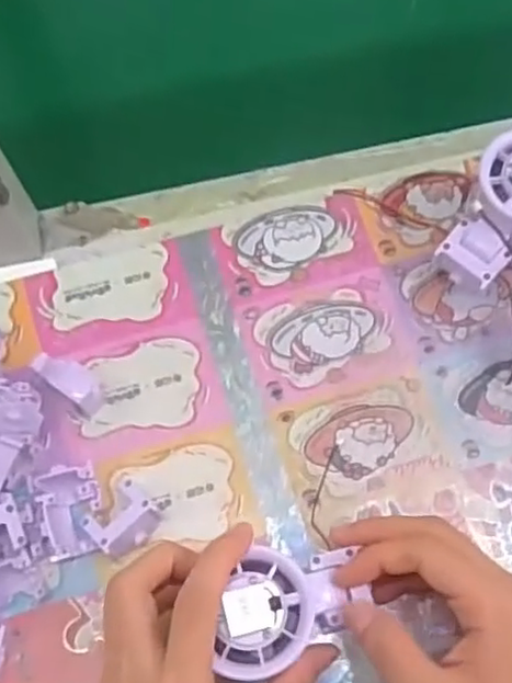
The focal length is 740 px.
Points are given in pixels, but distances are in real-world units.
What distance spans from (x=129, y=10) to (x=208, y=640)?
0.589 m

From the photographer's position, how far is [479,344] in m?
0.425

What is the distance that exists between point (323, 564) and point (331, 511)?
0.046 meters

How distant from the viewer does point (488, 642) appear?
295 mm

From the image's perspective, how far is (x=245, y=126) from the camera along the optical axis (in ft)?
2.572

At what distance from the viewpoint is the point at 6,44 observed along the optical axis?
2.250 ft

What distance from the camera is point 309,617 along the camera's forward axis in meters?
0.321

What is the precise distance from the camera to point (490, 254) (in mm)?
408

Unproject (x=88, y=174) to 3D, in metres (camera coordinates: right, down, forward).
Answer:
(-0.163, -0.160, 0.768)

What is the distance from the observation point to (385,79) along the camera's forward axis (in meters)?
0.778

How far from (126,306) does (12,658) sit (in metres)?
0.200

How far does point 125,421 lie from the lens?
1.358 feet

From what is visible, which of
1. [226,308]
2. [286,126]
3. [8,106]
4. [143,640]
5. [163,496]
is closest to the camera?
[143,640]

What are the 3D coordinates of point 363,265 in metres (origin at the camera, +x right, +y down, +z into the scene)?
(0.065, -0.044, 0.447)

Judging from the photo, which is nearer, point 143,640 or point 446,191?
point 143,640

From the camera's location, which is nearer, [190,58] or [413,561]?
[413,561]

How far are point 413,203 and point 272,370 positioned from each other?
139 millimetres

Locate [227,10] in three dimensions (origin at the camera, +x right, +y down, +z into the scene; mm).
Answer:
(-24, -300, 731)

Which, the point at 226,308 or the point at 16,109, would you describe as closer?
the point at 226,308

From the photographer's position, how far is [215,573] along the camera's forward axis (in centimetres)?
31.4

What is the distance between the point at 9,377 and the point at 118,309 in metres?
0.072

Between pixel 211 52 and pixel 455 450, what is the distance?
0.501 m

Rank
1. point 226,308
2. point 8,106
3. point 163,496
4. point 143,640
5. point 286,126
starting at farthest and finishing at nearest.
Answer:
1. point 286,126
2. point 8,106
3. point 226,308
4. point 163,496
5. point 143,640
